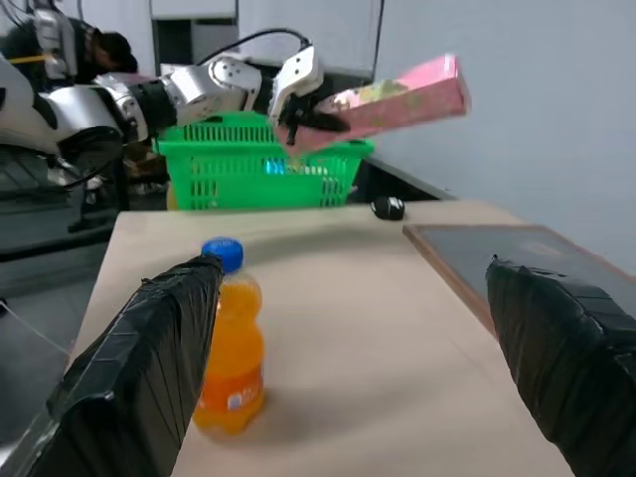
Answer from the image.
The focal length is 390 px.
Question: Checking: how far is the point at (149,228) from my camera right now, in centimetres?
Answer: 59.4 centimetres

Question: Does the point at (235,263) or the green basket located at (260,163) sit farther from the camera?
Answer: the green basket located at (260,163)

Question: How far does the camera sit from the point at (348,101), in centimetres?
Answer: 43.9 centimetres

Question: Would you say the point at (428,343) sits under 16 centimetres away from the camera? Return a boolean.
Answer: false

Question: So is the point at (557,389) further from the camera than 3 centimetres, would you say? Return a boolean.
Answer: true

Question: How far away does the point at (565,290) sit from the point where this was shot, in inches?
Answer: 2.9 inches

